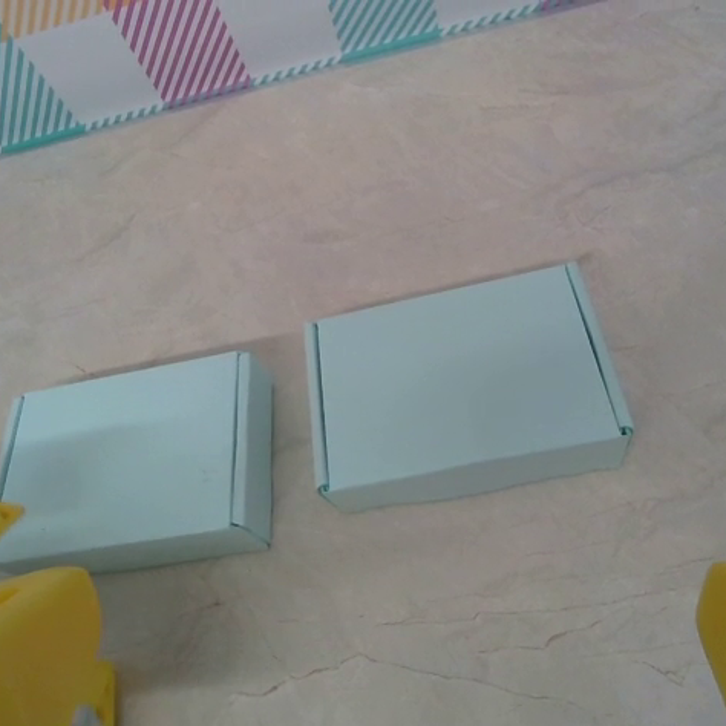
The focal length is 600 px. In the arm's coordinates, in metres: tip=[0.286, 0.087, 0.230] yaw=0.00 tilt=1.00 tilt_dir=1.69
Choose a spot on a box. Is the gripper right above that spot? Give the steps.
Box: pixel (474, 389)
Going straight down, the gripper lands at: (487, 676)
Offset right in the picture ≈ 0.008 m, ignoring height (the point only appears left of the landing spot because of the viewpoint)
Offset up in the picture ≈ 0.127 m
Picture right, in the arm's axes = (cos(yaw), sin(yaw)) = (cos(0.00), sin(0.00)) = (1.000, 0.000)
Picture up, in the arm's axes = (-sin(yaw), cos(yaw)) = (0.000, 1.000)
Move = offset right × picture right + offset up × picture up = 0.008 × (1.000, 0.000) + 0.127 × (0.000, 1.000) = (0.008, 0.127) m
Goal = tip + move = (0.286, 0.087) + (0.008, 0.127) = (0.294, 0.214) m
Distance to move = √(0.008² + 0.127²) = 0.127 m
Lined up (within 0.02 m)? 0.127 ≥ 0.02, so no
